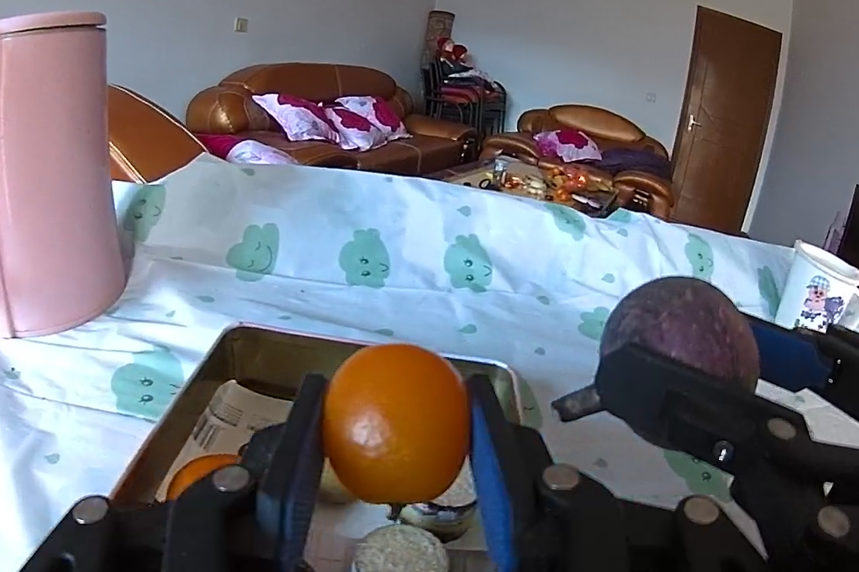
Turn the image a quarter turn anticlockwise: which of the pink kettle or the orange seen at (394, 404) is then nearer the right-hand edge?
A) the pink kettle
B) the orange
B)
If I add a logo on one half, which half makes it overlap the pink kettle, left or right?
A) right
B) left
B)
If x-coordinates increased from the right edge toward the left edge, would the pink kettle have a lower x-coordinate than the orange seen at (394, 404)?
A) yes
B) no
B)
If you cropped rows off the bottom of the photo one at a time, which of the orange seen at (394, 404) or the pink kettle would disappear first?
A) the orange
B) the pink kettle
A)
